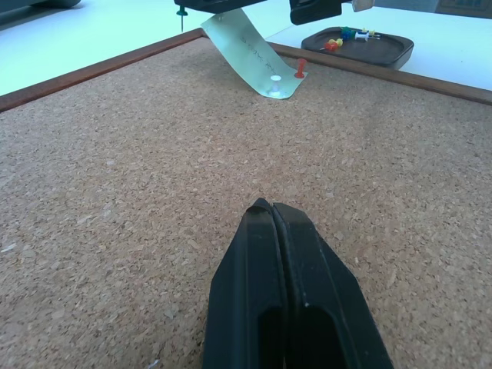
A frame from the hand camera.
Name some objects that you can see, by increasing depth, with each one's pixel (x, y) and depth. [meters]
- cork board: [124, 191]; 0.130 m
- white push pin: [274, 91]; 0.200 m
- pale green paper: [232, 32]; 0.207 m
- red push pin: [302, 62]; 0.229 m
- red push pin: [333, 46]; 0.267 m
- black tray: [391, 51]; 0.271 m
- white push pin: [365, 36]; 0.296 m

